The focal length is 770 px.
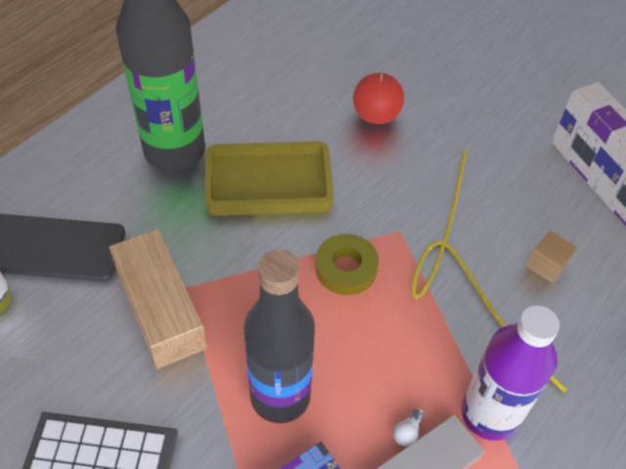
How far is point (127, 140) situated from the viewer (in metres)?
0.948

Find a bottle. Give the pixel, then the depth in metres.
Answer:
(279, 342), 0.617 metres

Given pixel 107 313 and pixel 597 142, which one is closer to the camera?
pixel 107 313

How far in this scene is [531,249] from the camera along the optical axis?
2.850 feet

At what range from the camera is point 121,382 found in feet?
2.494

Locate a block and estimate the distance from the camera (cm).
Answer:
(551, 256), 82.2 cm

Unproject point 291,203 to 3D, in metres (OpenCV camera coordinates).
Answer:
(-0.024, -0.035, 0.875)

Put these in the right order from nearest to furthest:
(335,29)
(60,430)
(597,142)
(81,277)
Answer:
(60,430)
(81,277)
(597,142)
(335,29)

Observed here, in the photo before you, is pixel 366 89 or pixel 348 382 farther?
pixel 366 89

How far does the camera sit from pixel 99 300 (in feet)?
2.671

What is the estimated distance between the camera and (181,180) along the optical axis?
0.913 meters

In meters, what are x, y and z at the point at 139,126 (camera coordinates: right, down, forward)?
(-0.199, -0.124, 0.880)

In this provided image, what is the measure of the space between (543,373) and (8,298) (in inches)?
21.24

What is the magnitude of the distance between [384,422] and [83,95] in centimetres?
174.3

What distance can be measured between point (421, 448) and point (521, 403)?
4.13 inches

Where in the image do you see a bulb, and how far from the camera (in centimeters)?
[408,429], 71.6 centimeters

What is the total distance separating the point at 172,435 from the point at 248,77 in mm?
500

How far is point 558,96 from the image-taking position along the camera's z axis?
1.015 metres

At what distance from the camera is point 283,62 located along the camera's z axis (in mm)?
1038

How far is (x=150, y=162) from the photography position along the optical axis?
923 millimetres
